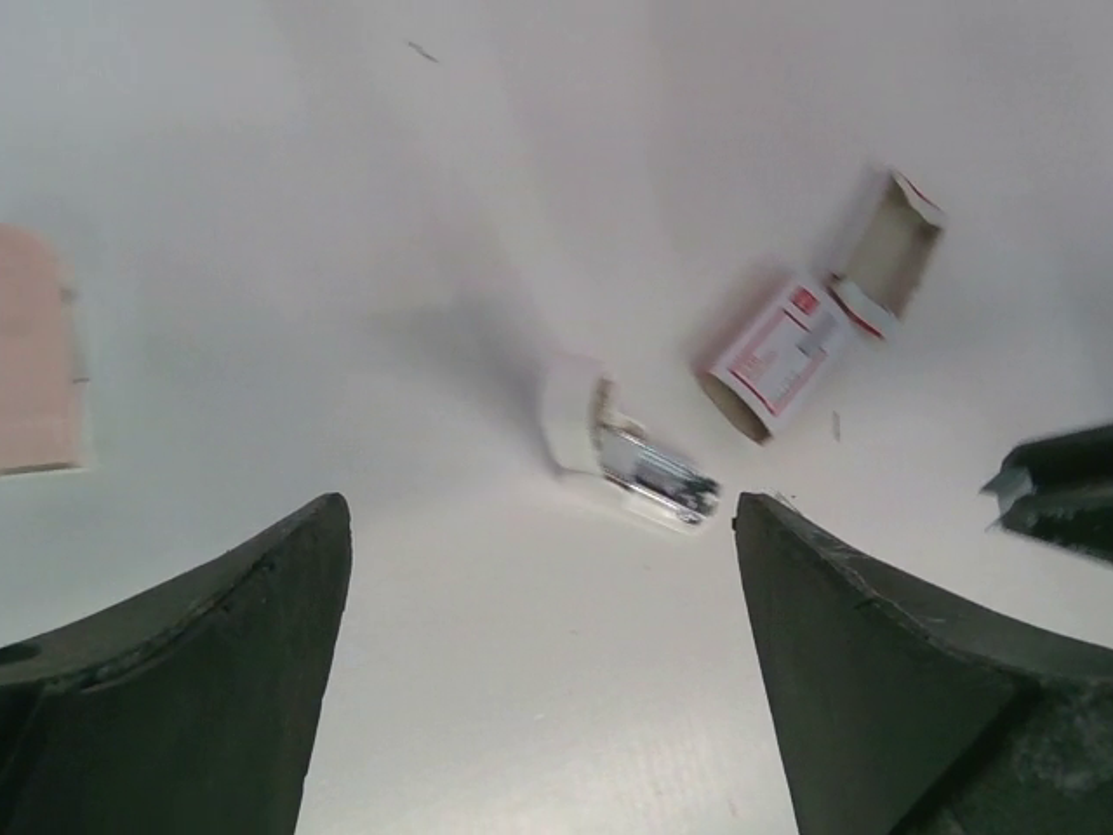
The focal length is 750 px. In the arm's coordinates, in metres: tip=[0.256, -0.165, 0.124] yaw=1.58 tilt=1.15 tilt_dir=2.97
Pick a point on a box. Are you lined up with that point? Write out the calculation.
Box: at (760, 378)
Going straight down, the gripper lands at: (424, 548)
Offset right in the image ≈ 0.129 m
Offset up in the image ≈ 0.068 m
Image right, in the arm's axes = (cos(yaw), sin(yaw)) = (cos(1.58), sin(1.58)) = (-0.009, 1.000)
Image up, in the arm's axes = (-sin(yaw), cos(yaw)) = (-1.000, -0.009)
Move = offset right × image right + offset up × image up = 0.129 × (-0.009, 1.000) + 0.068 × (-1.000, -0.009) = (-0.069, 0.128) m
Target = tip + move = (0.256, -0.165) + (-0.069, 0.128) = (0.187, -0.037) m
Distance to move = √((-0.069)² + 0.128²) = 0.145 m
Lined up (within 0.02 m)? 0.145 ≥ 0.02, so no
